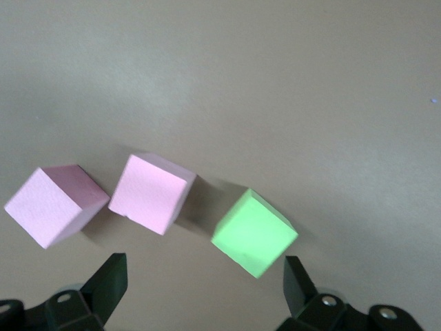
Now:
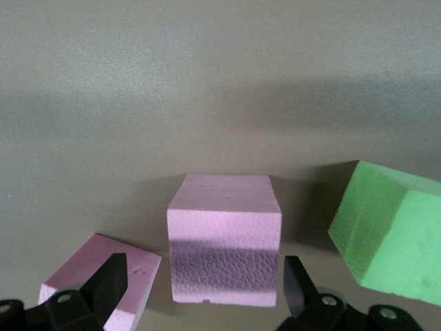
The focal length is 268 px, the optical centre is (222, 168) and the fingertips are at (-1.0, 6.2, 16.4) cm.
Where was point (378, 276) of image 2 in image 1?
[222, 240]
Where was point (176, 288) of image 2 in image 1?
[115, 198]
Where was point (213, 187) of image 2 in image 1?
[162, 161]
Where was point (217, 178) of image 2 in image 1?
[167, 161]
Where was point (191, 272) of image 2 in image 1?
[128, 191]
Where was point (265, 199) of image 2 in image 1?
[184, 176]
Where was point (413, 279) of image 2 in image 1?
[239, 250]
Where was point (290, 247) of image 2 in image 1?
[190, 225]
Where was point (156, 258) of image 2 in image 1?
[105, 196]
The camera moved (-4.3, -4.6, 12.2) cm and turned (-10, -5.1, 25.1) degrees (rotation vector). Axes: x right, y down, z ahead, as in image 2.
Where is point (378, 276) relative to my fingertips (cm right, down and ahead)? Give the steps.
Same point in image 1: (222, 240)
Lens distortion: small
Corrected for the turn = (222, 240) rotated by (10, 5.1, -25.1) degrees = (265, 182)
Parallax in x = 265 - 378 = -113 px
Pixels from centre = 265 - 222 = 43 px
Depth = (focal length * move right - pixels from centre * move ahead) / parallax = (268 * (-4.3) - 43 * 12.2) / (-113) = (-1152.4 - 524.6) / (-113) = -1677 / (-113) = 14.8 cm
Right of the camera ≈ 8.7 cm
Down from the camera ≈ 6.1 cm
Offset = (right, down, depth) - fingertips = (8.7, 6.1, 14.8) - (-1.0, 6.2, 16.4) = (9.7, -0.1, -1.6) cm
Would closing now pinch that exact spot? no
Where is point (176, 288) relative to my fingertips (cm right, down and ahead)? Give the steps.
Same point in image 1: (115, 198)
Lens distortion: small
Corrected for the turn = (115, 198) rotated by (10, 5.1, -25.1) degrees = (154, 188)
Parallax in y = 188 - 288 = -100 px
Pixels from centre = 188 - 168 = 20 px
Depth = (focal length * move down - pixels from centre * move ahead) / parallax = (268 * (-4.6) - 20 * 12.2) / (-100) = (-1232.8 - 244) / (-100) = -1476.8 / (-100) = 14.8 cm
Right of the camera = (x - centre x) * depth / focal length = (176 - 222) * 14.8 / 268 = -2.5 cm
Down from the camera = (y - centre y) * depth / focal length = (288 - 168) * 14.8 / 268 = 6.6 cm
Offset = (right, down, depth) - fingertips = (-2.5, 6.6, 14.8) - (-1.0, 6.2, 16.4) = (-1.5, 0.4, -1.6) cm
Would closing now pinch that exact spot? yes
